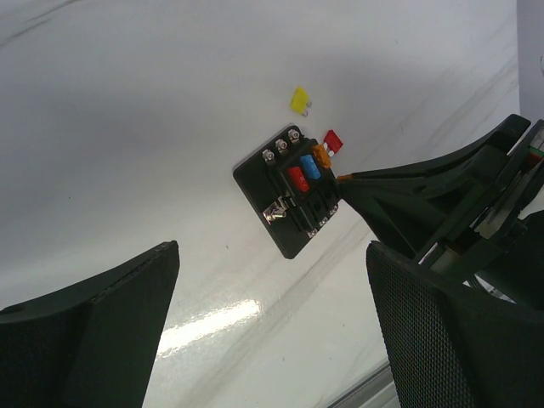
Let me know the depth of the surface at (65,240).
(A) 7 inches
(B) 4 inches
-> (A) 7 inches
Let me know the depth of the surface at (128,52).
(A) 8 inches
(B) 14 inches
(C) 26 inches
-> (A) 8 inches
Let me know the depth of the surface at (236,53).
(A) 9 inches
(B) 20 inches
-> (A) 9 inches
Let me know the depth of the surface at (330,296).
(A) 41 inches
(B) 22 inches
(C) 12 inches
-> (C) 12 inches
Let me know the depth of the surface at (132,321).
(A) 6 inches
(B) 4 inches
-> (B) 4 inches
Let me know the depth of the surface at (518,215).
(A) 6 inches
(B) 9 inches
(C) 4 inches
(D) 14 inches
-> (A) 6 inches
